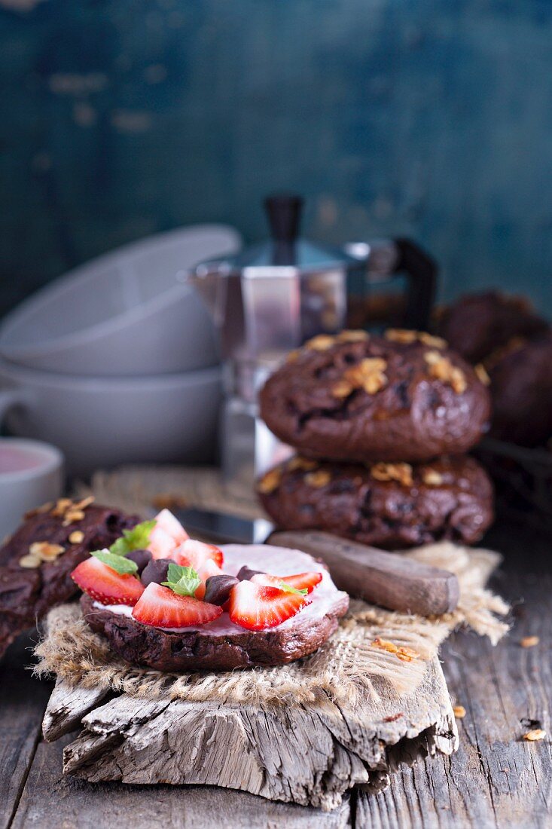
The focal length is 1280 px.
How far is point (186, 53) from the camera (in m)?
0.929
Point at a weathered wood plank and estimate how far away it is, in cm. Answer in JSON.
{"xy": [258, 741], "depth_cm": 48.2}
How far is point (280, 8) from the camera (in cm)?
91.7
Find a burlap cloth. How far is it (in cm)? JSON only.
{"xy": [307, 676], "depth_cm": 50.7}
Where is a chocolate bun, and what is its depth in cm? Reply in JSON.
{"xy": [381, 500], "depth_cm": 63.0}
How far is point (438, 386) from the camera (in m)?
0.630
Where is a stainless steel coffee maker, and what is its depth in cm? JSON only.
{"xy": [293, 315], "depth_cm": 72.1}
